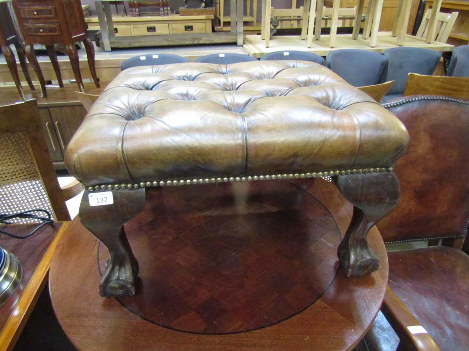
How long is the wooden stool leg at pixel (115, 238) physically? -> 20.6 centimeters
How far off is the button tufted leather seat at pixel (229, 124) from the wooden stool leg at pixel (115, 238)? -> 32.0 centimeters
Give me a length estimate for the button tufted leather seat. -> 59.8 centimeters
